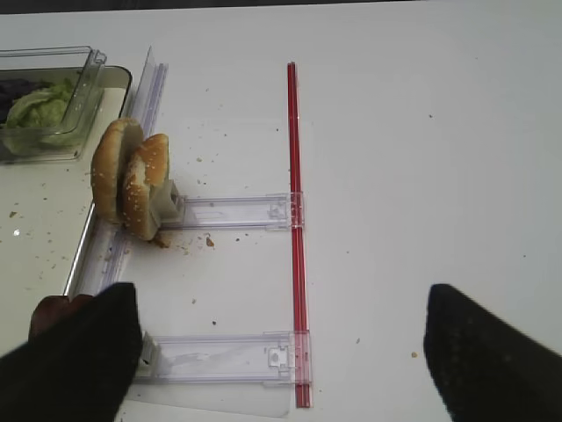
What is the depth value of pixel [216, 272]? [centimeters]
37 centimeters
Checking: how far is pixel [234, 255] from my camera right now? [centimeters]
38 centimeters
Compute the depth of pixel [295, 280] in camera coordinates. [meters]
0.37 meters
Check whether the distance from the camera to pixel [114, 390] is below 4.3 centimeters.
no
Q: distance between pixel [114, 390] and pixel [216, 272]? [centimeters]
27 centimeters
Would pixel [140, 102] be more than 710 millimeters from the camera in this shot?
no
